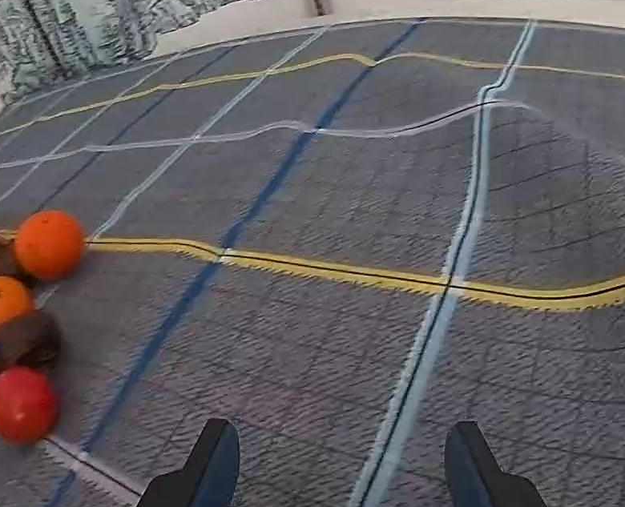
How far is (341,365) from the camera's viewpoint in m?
0.161

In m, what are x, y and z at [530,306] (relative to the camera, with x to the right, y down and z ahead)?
(0.074, 0.017, 0.155)

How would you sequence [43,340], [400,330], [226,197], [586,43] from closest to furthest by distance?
1. [400,330]
2. [43,340]
3. [226,197]
4. [586,43]

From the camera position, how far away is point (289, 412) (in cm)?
15.2

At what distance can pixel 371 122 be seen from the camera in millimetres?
283

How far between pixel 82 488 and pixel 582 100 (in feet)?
1.037

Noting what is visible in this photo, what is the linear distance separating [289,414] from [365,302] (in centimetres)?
5.1

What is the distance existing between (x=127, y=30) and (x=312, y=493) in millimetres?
810

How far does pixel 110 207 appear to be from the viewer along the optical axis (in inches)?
11.78

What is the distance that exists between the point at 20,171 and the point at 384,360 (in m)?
0.452

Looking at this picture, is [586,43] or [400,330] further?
[586,43]

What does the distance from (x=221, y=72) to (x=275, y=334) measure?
1.144ft

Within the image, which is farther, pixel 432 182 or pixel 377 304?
pixel 432 182

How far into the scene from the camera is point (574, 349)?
0.447 feet

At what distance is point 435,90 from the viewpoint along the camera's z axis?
0.294 meters

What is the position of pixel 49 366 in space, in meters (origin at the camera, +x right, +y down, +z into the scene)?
(-0.119, 0.048, 0.196)

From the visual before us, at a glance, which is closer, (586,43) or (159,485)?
(159,485)

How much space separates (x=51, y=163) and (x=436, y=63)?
34.7 centimetres

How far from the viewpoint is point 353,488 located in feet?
0.417

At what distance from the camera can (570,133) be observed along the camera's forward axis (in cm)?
18.6

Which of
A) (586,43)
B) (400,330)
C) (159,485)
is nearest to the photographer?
(159,485)

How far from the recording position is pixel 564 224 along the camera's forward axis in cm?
16.6

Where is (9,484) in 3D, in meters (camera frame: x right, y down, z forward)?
(-0.125, 0.089, 0.156)
